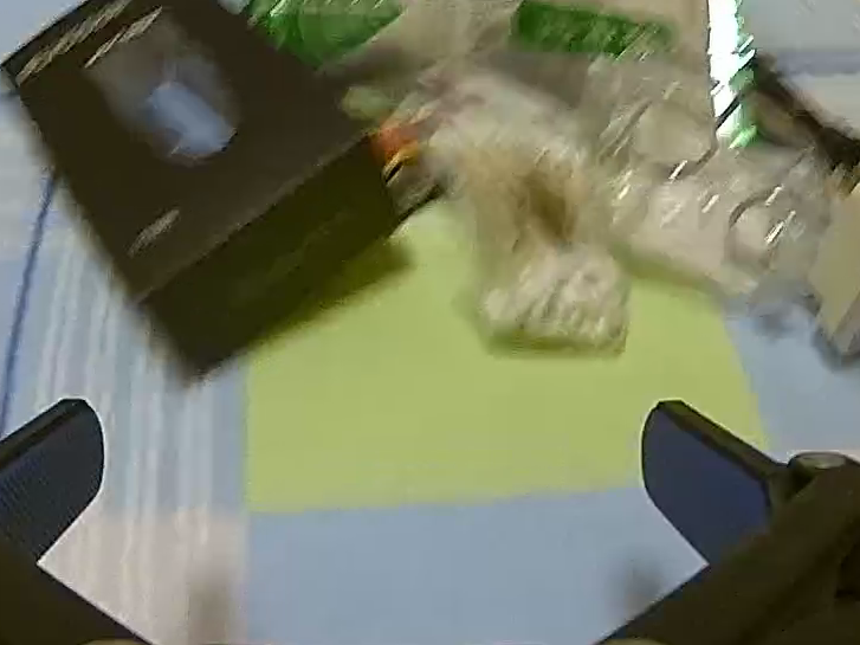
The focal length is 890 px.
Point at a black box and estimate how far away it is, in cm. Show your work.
Location: (196, 157)
Edge pixels: (85, 228), (316, 71)
Size in the image = √((316 - 85)² + (228 - 71)²) = 279 px
Real size ≈ 7.8 cm
Distance = focal length × real size / size in the image = 890 × 7.8 / 279 = 24.9 cm
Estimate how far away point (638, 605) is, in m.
0.199
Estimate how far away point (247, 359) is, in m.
0.252
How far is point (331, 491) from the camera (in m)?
0.224
